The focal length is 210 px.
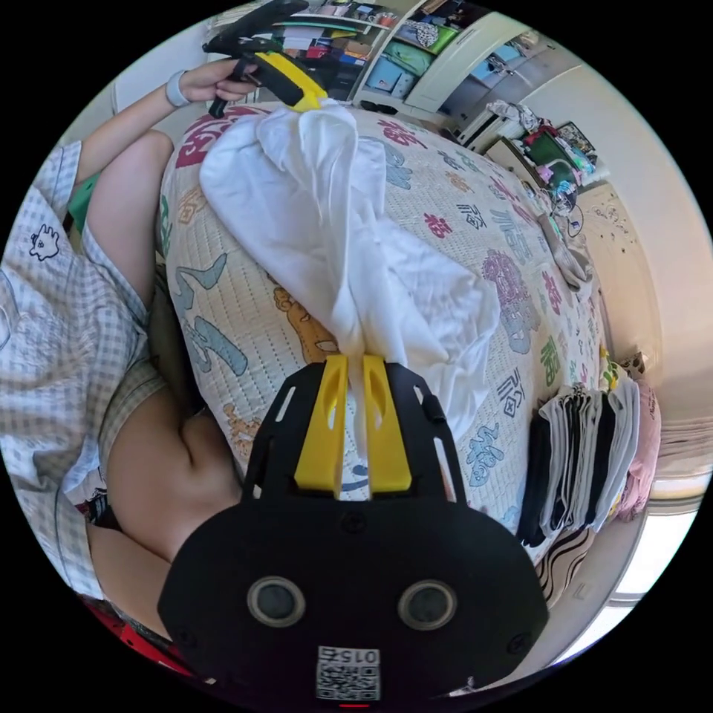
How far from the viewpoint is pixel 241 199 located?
0.158 m

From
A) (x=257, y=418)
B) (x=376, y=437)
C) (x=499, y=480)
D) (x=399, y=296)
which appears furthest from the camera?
(x=499, y=480)

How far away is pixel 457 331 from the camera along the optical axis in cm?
23.1

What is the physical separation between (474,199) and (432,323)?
327 mm

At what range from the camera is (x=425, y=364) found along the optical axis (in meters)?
0.204

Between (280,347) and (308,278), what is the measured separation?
6.5 cm

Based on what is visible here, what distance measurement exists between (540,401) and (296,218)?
480 millimetres

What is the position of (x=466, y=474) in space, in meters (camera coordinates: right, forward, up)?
(0.139, 0.220, -0.143)

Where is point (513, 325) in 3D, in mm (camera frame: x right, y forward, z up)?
(253, 279, 58)

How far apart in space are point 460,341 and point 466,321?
0.099 ft

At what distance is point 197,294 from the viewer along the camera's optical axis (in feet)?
0.511

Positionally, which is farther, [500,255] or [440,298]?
[500,255]

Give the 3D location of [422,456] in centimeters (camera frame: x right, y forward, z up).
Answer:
(2.3, 6.5, -3.3)

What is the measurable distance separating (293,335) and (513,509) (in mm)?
453

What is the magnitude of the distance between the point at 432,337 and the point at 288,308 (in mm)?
145

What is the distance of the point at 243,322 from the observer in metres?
0.161

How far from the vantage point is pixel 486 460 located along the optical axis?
0.233 m

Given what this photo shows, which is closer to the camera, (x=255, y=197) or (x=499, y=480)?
(x=255, y=197)

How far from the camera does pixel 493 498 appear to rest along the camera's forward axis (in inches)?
9.30

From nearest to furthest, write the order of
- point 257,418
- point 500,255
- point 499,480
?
point 257,418, point 499,480, point 500,255

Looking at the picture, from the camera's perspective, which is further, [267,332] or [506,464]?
[506,464]

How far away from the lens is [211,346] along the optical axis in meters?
0.157

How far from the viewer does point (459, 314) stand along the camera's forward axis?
0.236 m
